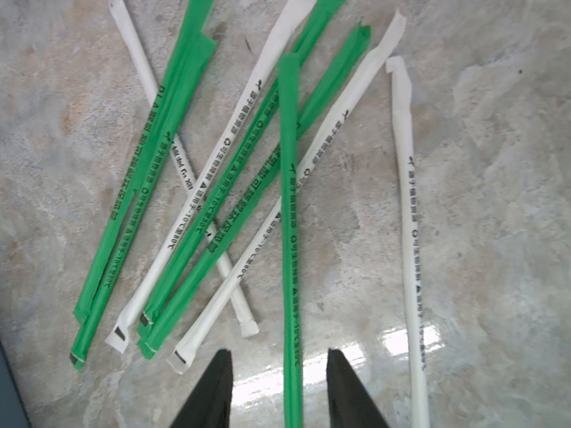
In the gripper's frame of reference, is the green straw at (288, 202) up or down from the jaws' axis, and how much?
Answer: 0.022 m up.
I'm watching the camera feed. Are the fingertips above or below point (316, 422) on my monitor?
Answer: Above.
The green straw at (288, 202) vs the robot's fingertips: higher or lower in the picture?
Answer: Higher.
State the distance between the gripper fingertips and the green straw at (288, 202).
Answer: 0.081 m.
